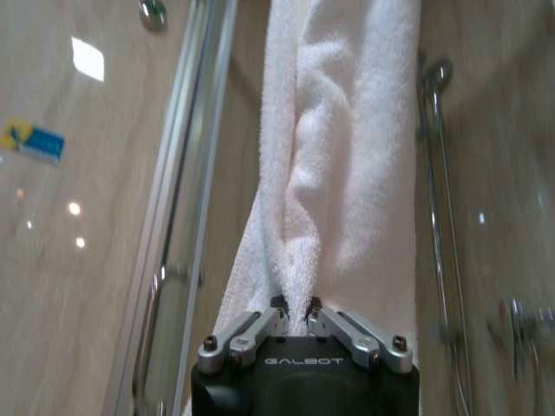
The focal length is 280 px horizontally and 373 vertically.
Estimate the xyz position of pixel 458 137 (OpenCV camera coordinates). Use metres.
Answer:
(0.620, -0.188, 0.976)

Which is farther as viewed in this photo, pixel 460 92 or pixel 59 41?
pixel 460 92

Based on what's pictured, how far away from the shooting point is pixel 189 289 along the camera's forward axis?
0.398 metres

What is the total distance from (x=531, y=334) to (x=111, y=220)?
43.16 inches

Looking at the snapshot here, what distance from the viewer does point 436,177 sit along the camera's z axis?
39.50 inches

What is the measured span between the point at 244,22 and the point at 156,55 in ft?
1.347

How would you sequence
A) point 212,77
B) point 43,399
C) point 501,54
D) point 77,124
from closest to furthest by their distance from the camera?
point 212,77, point 43,399, point 77,124, point 501,54

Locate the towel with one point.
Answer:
(338, 148)

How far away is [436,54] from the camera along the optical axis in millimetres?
1120

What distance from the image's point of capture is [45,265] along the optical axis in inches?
26.72

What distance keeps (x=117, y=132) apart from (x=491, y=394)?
3.946 ft

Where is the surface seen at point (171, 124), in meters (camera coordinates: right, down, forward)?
(-0.347, -0.205, 0.901)

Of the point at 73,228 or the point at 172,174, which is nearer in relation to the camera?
the point at 73,228

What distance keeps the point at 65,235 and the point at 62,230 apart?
0.042 ft

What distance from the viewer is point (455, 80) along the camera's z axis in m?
1.030

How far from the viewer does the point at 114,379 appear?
66.7 centimetres

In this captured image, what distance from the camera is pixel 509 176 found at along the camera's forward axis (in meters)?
0.818

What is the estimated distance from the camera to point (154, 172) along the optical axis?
87.2 cm
